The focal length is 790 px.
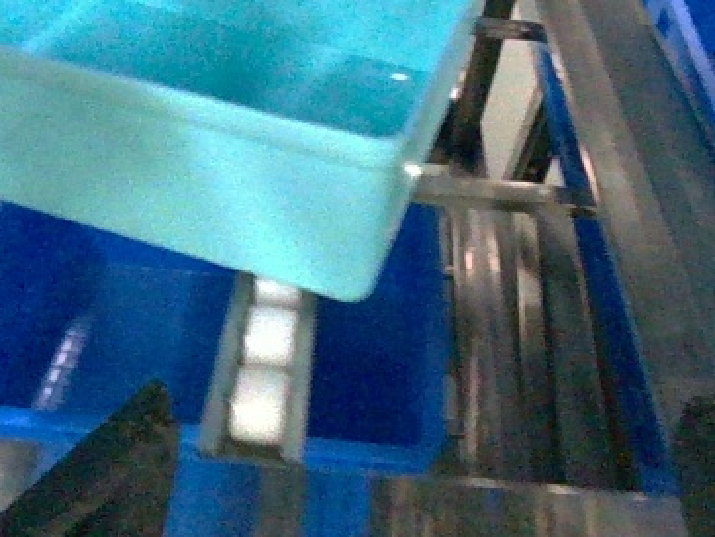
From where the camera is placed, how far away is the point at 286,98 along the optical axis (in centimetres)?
51.0

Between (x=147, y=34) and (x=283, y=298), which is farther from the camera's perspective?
(x=147, y=34)

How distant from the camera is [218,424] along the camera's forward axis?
13.32 inches

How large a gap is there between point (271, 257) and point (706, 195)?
0.23m

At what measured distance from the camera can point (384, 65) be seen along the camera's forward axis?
544 millimetres

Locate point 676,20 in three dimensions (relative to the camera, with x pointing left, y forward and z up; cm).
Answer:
(-36.2, 88.0, 28.3)

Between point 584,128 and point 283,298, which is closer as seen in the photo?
point 283,298

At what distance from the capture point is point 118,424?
8.9 cm

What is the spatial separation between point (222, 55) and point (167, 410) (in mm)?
471

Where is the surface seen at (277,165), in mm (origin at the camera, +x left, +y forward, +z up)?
(34, 331, 44)

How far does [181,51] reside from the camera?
1.755 ft

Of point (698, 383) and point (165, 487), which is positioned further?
point (698, 383)

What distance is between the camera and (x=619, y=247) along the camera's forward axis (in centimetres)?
44.7

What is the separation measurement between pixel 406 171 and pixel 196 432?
145mm

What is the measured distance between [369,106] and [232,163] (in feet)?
0.64

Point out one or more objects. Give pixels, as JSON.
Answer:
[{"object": "bin", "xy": [134, 77]}]

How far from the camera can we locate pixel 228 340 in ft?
1.23

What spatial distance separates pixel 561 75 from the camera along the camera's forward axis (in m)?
0.58
